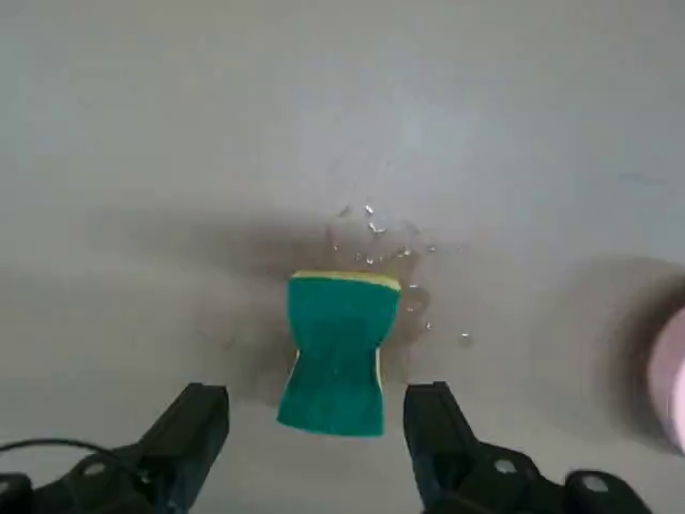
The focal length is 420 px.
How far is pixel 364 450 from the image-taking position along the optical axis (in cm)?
30.0

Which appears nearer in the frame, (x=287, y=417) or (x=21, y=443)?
(x=287, y=417)

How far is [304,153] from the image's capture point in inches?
10.45

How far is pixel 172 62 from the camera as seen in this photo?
0.26 meters

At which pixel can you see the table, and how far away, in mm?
(162, 129), 263 mm

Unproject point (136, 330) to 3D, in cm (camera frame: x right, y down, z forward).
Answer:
(-14.5, 4.8, 28.6)

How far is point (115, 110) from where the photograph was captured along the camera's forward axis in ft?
0.86

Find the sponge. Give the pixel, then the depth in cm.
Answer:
[339, 354], 25.7 cm

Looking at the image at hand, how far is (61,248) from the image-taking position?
0.28m

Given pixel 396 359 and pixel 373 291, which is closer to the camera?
pixel 373 291

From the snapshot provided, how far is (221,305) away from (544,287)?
22.0cm

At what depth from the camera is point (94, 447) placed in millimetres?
302

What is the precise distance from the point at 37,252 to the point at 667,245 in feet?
1.39

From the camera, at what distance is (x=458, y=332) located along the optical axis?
285 mm

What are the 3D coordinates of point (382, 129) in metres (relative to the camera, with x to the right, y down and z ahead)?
(0.023, -0.084, 0.263)

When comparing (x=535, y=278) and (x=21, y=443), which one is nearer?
(x=535, y=278)

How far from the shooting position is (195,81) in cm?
25.8

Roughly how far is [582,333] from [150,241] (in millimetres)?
302

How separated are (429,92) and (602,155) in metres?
0.12
